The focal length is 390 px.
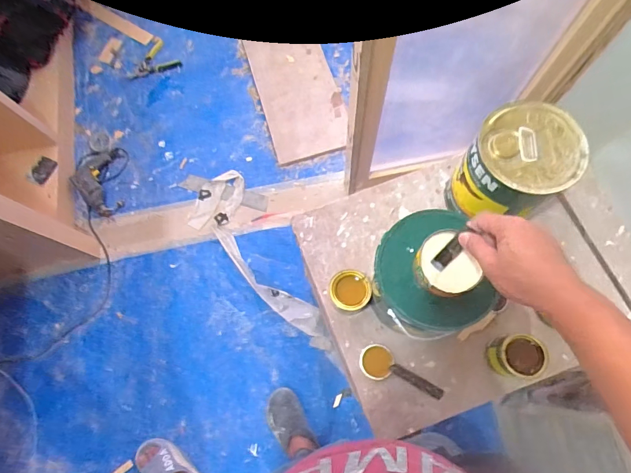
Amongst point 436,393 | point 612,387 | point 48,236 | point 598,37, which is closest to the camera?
point 612,387

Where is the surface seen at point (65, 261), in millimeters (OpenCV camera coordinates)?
(-818, 82, 1281)

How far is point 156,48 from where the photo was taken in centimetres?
158.4

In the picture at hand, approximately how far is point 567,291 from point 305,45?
57.29 inches

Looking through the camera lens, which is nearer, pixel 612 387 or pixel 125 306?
pixel 612 387

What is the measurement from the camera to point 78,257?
126.6 cm

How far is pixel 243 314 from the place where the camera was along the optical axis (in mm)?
1305

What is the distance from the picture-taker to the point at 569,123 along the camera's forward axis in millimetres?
606

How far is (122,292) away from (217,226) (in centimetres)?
38.3

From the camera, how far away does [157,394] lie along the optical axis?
1219mm

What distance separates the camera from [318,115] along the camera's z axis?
1470mm

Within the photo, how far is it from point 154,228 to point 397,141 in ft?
2.851

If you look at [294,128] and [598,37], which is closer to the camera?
[598,37]

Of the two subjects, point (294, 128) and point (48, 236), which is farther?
point (294, 128)

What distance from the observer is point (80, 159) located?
1.508 meters

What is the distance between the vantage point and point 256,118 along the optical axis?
4.938 ft

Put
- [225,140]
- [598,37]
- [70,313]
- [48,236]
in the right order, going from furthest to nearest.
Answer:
[225,140] → [70,313] → [48,236] → [598,37]

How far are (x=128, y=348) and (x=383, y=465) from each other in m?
1.186

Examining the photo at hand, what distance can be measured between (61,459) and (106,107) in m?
1.237

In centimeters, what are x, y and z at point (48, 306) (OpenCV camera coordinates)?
(-86.6, 22.6, 126.7)

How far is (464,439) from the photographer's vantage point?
1.167m

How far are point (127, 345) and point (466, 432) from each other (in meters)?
1.092

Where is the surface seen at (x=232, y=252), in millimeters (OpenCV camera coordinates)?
(-285, 55, 1342)
